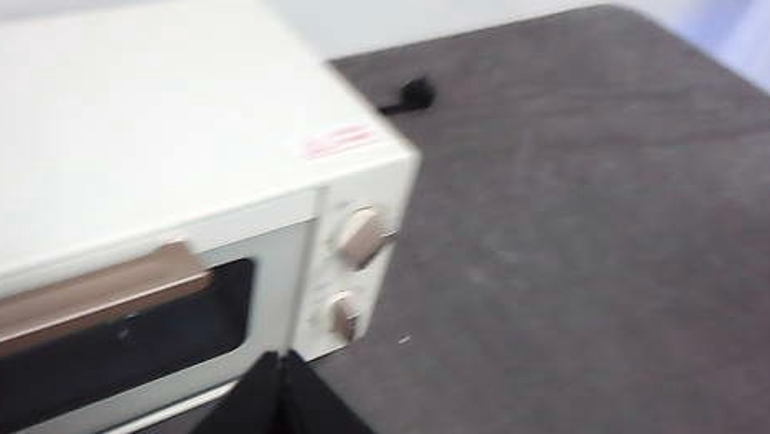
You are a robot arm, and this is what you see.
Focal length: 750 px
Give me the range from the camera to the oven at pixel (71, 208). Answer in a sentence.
It's 357 millimeters away.
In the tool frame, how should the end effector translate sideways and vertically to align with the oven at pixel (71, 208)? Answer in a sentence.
Shift 100 millimeters left and 46 millimeters down.
